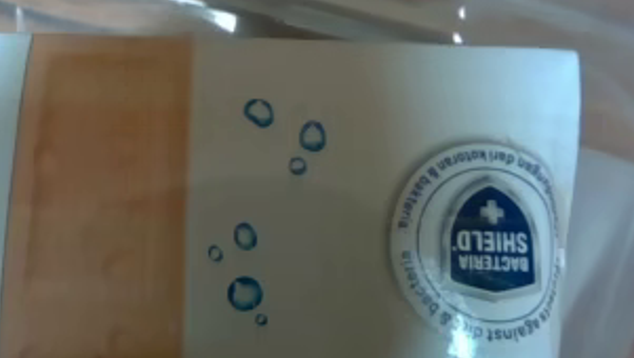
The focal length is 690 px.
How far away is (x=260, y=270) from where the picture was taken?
0.07 meters

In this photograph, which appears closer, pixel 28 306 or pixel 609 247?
pixel 28 306

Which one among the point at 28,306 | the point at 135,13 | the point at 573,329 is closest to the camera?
the point at 28,306

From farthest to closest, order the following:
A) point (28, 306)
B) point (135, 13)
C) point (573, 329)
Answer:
point (573, 329)
point (135, 13)
point (28, 306)

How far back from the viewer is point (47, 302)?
6.6cm

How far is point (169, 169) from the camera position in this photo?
0.07 metres

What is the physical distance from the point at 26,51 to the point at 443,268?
1.91 inches

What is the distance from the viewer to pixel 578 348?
0.20 metres

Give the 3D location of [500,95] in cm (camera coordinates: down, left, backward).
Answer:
(-0.9, -1.8, -7.3)

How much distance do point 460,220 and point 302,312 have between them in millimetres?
18

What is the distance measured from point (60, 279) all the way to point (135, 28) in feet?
0.39

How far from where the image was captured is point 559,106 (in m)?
0.08

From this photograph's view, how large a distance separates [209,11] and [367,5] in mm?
40

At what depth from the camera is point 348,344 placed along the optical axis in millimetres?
68

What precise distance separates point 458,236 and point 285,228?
17mm

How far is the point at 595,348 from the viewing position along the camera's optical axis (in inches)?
7.76

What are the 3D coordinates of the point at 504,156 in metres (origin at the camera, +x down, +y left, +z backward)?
(-0.002, -0.019, -0.072)

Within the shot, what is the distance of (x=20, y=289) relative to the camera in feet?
0.22

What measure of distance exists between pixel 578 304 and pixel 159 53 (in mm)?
158

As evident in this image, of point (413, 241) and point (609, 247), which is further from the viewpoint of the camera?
point (609, 247)

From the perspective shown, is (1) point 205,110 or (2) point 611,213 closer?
(1) point 205,110

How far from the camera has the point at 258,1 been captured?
0.17m

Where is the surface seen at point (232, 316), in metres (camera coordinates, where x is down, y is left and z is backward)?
(0.014, 0.009, -0.068)
